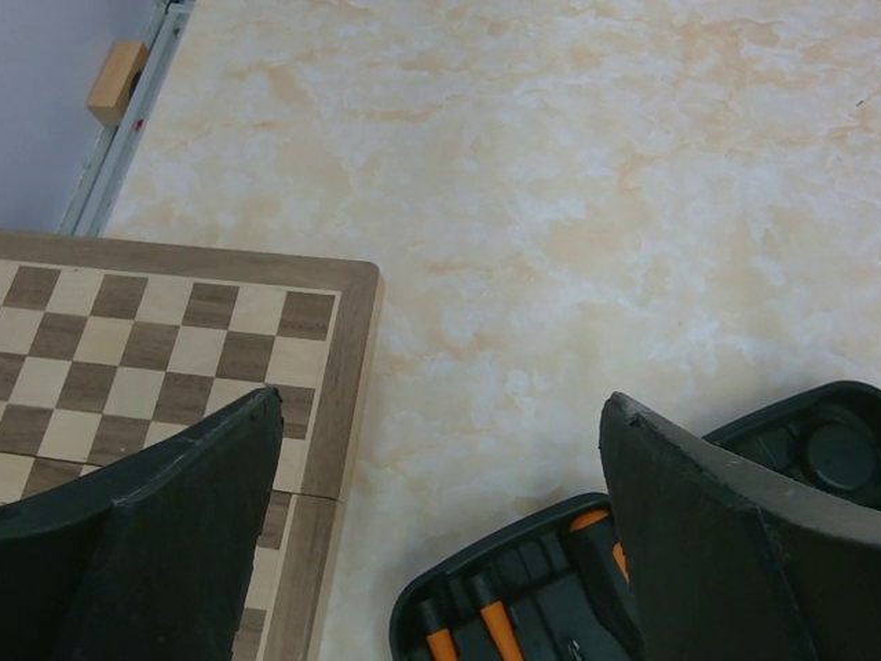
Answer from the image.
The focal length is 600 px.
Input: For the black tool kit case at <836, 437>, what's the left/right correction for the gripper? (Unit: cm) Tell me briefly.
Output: 21.7 cm to the right, more or less.
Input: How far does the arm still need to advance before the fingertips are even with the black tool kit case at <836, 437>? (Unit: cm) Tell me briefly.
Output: The black tool kit case at <836, 437>: 8.1 cm.
